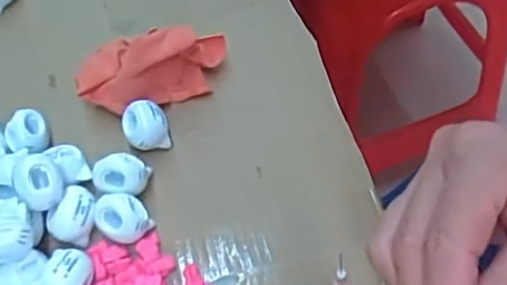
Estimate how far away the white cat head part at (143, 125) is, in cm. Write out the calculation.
Opposite edges: (146, 100), (146, 152)
Real size ≈ 2.7 cm
Apparent size = 152 − 100 = 52 px
Focal length ≈ 630 px
Distance from the camera = focal length × real size ÷ apparent size = 630 × 2.7 ÷ 52 = 32.7 cm
